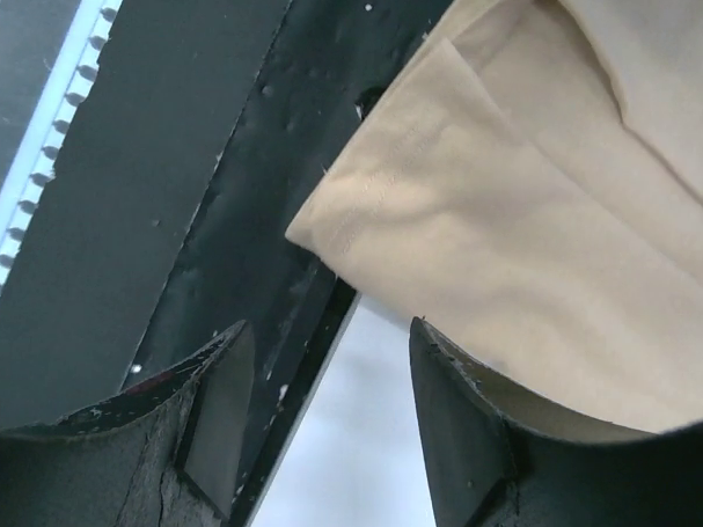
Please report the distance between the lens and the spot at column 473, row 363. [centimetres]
Approximately 10.9 cm.
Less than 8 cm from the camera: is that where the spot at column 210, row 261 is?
no
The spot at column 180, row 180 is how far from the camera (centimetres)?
It's roughly 17.2 cm from the lens.
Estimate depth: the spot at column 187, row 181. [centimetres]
The spot at column 187, row 181 sits about 17.3 cm away.
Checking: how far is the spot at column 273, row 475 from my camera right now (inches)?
The depth is 7.4 in.
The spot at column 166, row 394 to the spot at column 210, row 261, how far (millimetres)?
They're about 97 mm apart.
